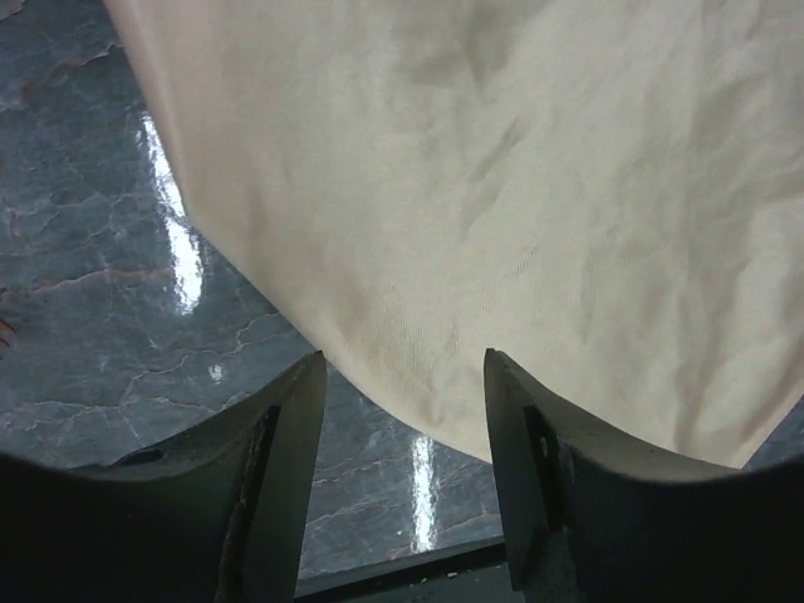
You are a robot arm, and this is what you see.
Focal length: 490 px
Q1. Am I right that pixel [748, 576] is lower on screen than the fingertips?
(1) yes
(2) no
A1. 1

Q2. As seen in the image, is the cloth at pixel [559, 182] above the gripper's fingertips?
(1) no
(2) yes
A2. 2

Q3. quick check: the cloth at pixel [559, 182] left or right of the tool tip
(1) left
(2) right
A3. 2

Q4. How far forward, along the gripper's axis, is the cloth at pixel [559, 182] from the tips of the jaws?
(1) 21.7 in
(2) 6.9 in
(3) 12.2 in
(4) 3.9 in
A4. 4

